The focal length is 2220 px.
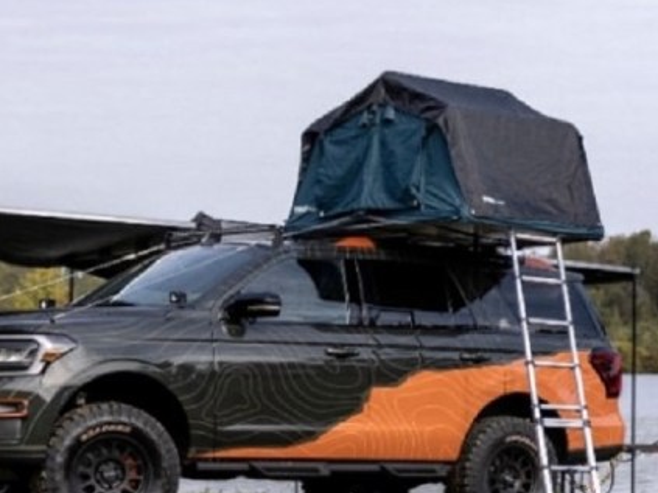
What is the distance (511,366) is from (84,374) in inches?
126

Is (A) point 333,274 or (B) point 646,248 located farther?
(B) point 646,248

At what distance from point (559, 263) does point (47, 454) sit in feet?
13.1

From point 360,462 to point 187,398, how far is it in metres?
1.36

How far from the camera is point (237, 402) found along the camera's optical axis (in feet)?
44.8

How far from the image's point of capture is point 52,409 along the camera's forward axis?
42.3 feet

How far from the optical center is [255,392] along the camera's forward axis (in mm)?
13735

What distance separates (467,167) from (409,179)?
1.43 ft

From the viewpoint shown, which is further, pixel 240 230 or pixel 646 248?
pixel 646 248

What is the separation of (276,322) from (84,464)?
1.65m

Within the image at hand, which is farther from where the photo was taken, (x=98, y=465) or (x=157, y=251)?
(x=157, y=251)

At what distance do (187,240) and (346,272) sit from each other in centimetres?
137

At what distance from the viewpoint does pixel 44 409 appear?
12862mm

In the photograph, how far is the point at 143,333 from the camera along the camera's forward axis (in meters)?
13.3

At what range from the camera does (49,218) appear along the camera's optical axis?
15.6 m

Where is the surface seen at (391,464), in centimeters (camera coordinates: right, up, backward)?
(40, -141, -1432)

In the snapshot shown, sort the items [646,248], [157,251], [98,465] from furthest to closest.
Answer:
[646,248]
[157,251]
[98,465]

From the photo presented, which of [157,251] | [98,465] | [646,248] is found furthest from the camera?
[646,248]

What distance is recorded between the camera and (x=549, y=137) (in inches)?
594

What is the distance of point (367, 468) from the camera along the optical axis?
1426cm

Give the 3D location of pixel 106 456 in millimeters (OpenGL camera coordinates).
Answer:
(-1307, -1235, -13129)

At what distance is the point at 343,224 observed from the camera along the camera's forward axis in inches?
587

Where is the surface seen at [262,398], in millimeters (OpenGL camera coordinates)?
(-413, -943, -13764)
